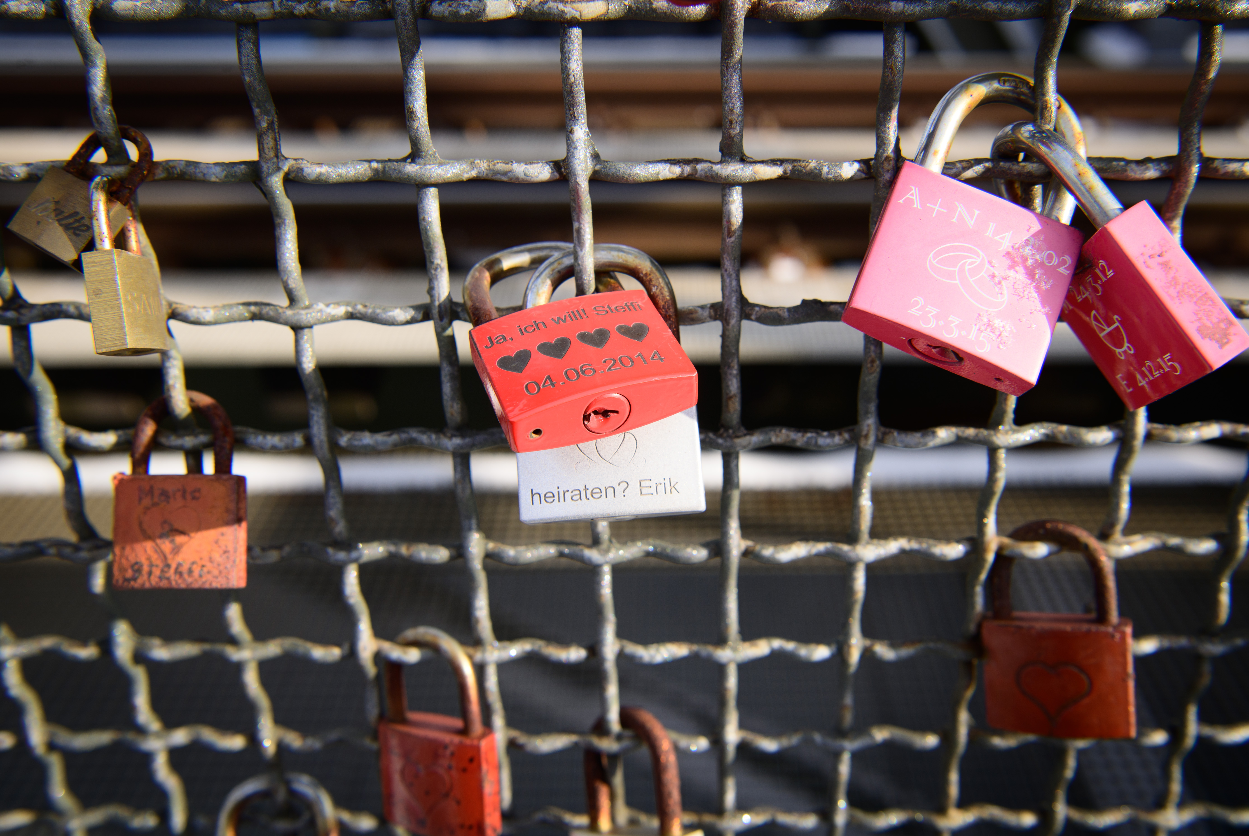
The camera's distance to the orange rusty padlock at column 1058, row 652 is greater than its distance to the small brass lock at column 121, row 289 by 43 mm.
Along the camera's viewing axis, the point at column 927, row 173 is 186 mm out.
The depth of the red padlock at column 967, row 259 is 186 mm.
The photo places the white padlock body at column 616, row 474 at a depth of 201 mm.
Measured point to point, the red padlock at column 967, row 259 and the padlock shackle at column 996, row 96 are 46 mm apart.
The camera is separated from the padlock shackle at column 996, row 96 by 201 mm.
